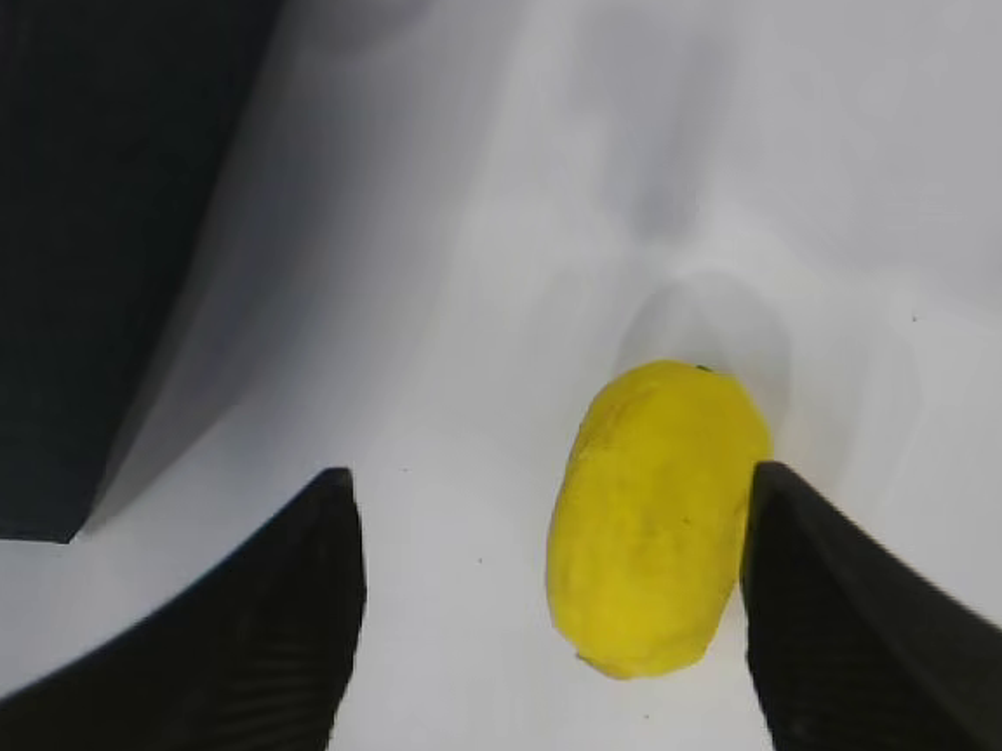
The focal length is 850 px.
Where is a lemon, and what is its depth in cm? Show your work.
Location: (656, 517)
Edges: (610, 677), (693, 366)
Size in the image = √((693 − 610)² + (677 − 366)²) = 322 px
Actual size ≈ 6.7 cm
Distance from the camera = focal length × actual size / size in the image = 850 × 6.7 / 322 = 17.7 cm
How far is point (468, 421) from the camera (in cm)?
23.6
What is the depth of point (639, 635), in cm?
17.1
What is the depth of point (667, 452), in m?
0.173
